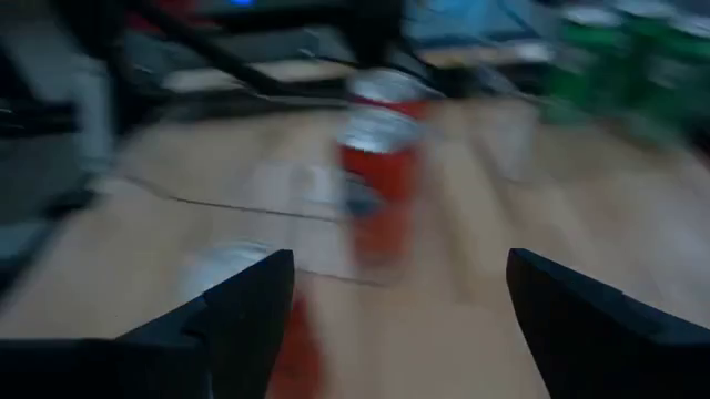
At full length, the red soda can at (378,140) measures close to 130 mm.
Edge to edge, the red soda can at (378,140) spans 51 mm.
